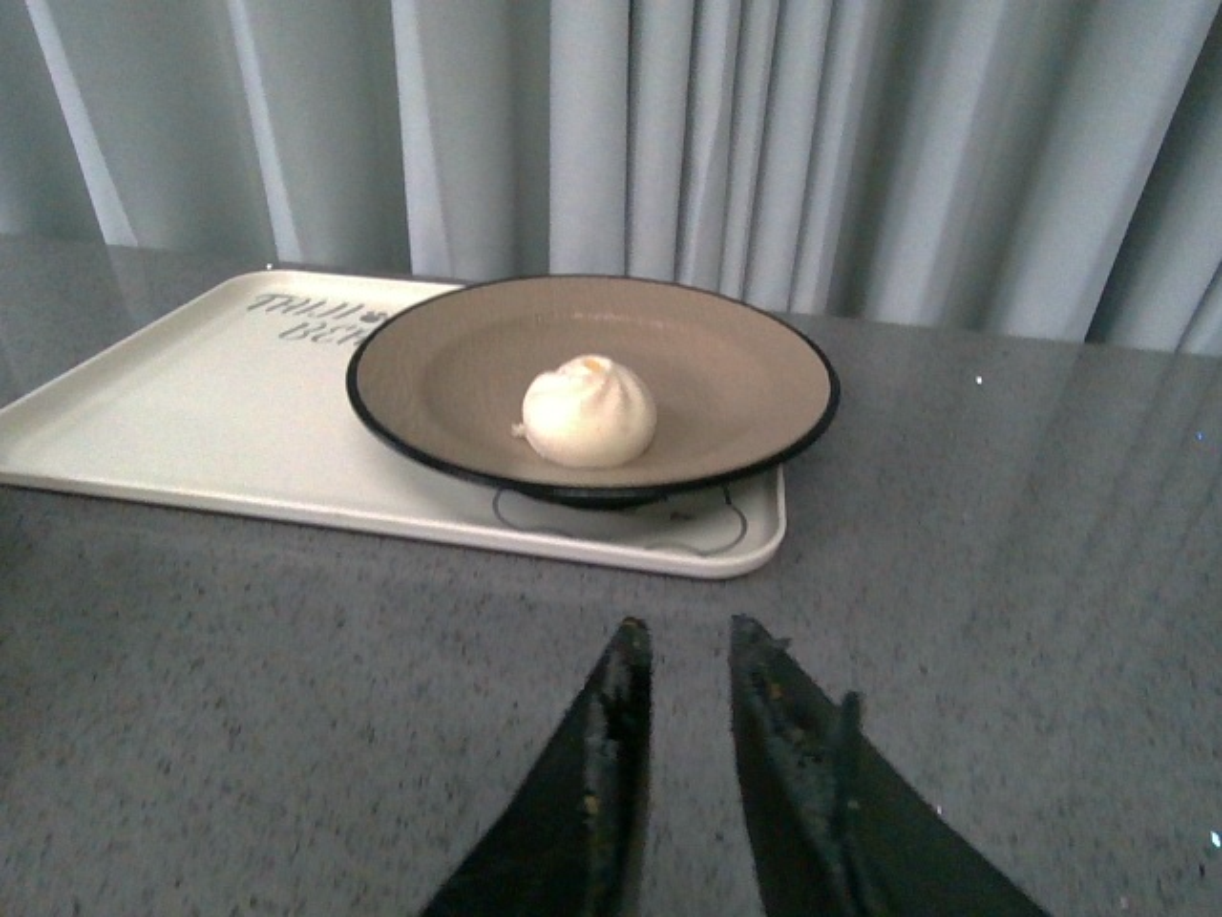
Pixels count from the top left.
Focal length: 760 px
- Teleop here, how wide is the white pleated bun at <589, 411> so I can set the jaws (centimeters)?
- Maybe 5.8 centimeters.
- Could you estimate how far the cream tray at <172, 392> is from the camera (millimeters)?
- About 439 millimeters.
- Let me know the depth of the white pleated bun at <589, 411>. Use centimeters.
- The white pleated bun at <589, 411> sits about 32.6 centimeters away.
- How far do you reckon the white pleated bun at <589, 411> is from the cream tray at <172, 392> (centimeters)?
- I'd say 27.1 centimeters.
